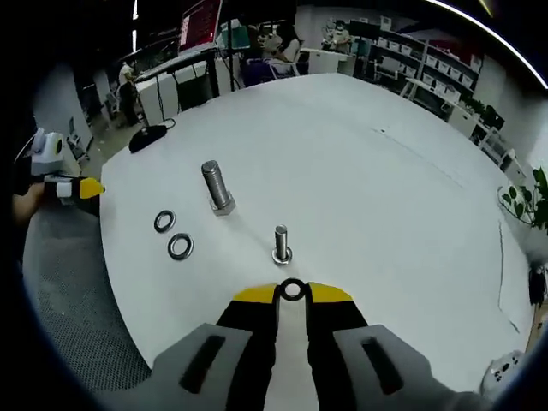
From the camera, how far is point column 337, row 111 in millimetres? ~417 millimeters
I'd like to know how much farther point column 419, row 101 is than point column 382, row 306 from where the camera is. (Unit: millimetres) ~2576 millimeters
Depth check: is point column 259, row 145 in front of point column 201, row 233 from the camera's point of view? no
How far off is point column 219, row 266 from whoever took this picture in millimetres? ~175 millimeters
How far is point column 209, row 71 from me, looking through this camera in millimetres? ~587 millimeters
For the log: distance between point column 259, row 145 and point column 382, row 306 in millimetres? ~304 millimeters
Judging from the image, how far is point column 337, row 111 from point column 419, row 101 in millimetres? ~4231 millimeters
